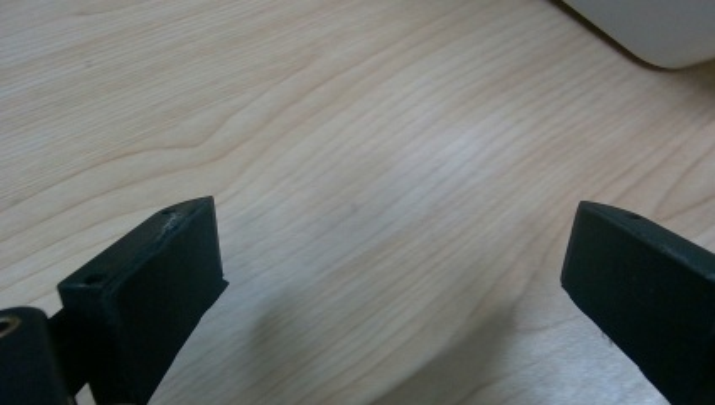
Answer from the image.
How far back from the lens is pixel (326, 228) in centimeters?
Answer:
12.6 centimeters.
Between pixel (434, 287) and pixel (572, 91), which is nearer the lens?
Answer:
Pixel (434, 287).
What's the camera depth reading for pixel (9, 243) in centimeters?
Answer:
12.5 centimeters.
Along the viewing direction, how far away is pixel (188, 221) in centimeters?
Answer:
7.3 centimeters.
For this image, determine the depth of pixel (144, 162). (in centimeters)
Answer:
13.9 centimeters.
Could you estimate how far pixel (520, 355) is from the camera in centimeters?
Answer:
10.7 centimeters.
